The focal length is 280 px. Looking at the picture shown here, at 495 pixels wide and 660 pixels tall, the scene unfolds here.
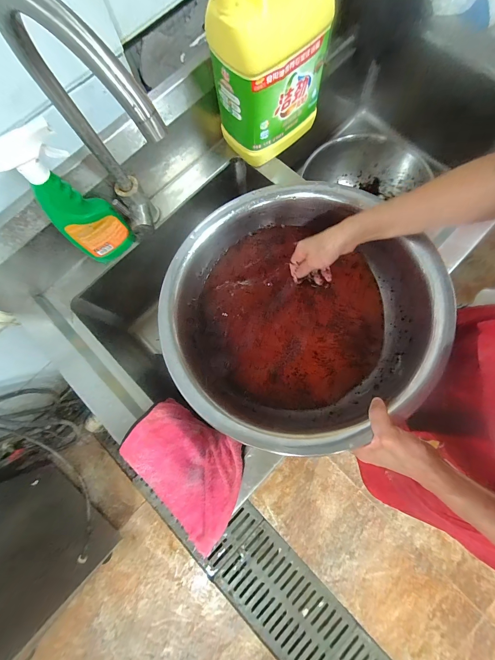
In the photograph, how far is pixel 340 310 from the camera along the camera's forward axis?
500 millimetres

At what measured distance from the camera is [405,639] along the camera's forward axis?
1.17 m

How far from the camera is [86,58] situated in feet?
0.71

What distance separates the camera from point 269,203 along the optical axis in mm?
485

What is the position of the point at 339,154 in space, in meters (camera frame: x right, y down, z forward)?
(0.269, -0.519, 0.794)

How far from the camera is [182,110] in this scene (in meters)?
0.52

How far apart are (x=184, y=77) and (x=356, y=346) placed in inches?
22.43

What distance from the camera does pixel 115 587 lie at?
1251 millimetres

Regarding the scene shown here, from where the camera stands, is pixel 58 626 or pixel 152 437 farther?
pixel 58 626

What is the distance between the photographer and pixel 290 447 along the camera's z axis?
0.36 metres

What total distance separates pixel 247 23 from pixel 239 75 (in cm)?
5.8

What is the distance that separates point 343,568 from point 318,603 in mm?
170

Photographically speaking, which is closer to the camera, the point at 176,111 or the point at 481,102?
the point at 176,111

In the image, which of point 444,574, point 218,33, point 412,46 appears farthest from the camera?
point 444,574

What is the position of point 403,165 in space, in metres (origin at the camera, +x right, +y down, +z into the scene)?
(0.442, -0.473, 0.766)

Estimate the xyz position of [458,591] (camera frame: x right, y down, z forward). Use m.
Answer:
(0.863, 1.055, 1.189)

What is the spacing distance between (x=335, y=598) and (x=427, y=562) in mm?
407

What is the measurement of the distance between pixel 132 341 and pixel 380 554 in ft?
4.34

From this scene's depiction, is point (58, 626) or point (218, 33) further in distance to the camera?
point (58, 626)

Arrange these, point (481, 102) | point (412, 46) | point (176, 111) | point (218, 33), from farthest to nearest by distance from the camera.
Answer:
point (481, 102) > point (412, 46) > point (176, 111) > point (218, 33)

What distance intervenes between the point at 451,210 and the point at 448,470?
307 millimetres

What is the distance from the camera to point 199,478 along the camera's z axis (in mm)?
495

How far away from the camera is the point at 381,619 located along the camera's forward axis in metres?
1.18
